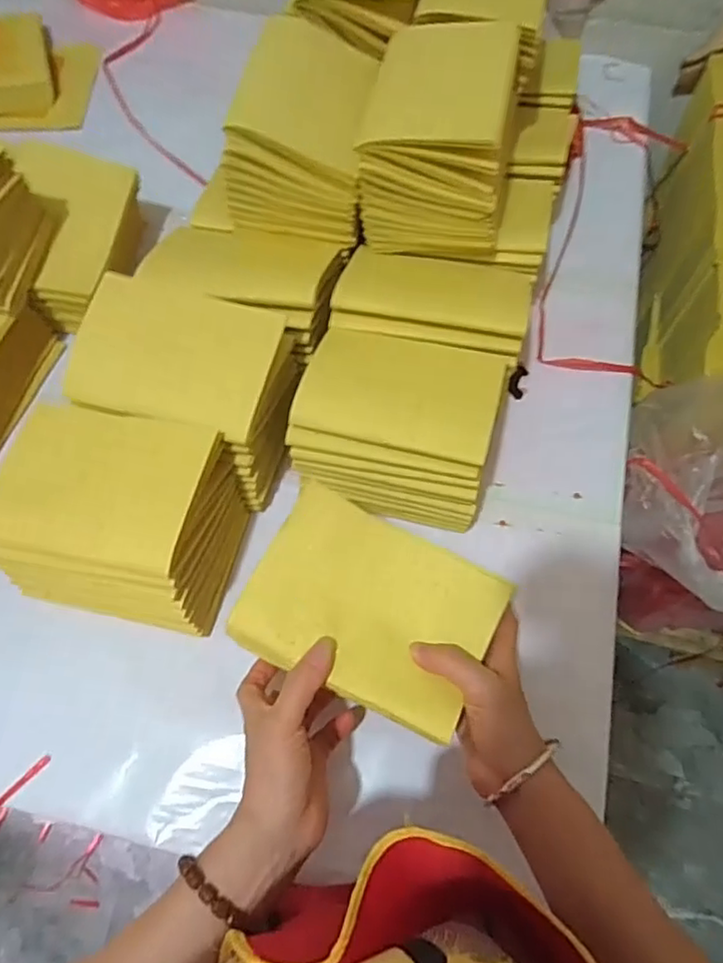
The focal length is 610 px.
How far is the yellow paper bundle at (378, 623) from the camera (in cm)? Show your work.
Endpoints: (266, 549), (483, 658)
Physical span: about 15.8 cm
Span in pixels = sqrt((483 - 266)^2 + (658 - 549)^2) = 243 px
Depth = focal length * physical span / span in pixels = 610 * 15.8 / 243 = 39.7 cm
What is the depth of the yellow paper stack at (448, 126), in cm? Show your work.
Endpoints: (449, 23), (424, 255)
Physical span: about 20.7 cm
Span in pixels = sqrt((449 - 424)^2 + (255 - 23)^2) = 233 px
Depth = focal length * physical span / span in pixels = 610 * 20.7 / 233 = 54.2 cm
